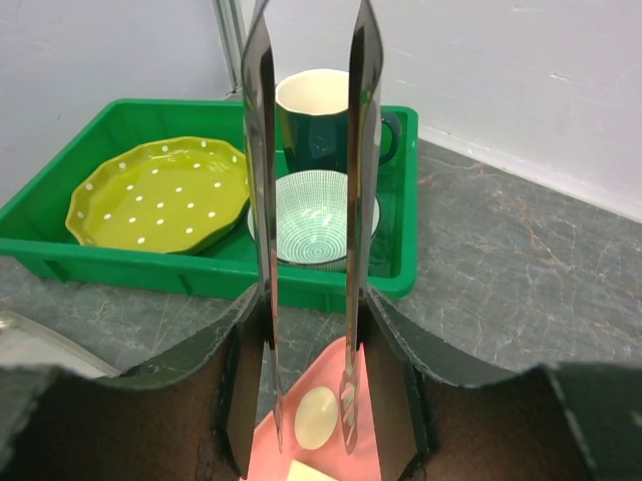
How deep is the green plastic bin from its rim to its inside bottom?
About 0.060 m
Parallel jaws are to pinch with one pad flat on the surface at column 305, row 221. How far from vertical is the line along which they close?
About 33 degrees
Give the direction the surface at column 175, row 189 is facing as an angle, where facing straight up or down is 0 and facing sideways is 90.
About 1 degree
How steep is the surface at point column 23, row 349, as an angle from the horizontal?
About 1 degree
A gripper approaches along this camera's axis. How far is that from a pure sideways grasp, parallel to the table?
About 48 degrees
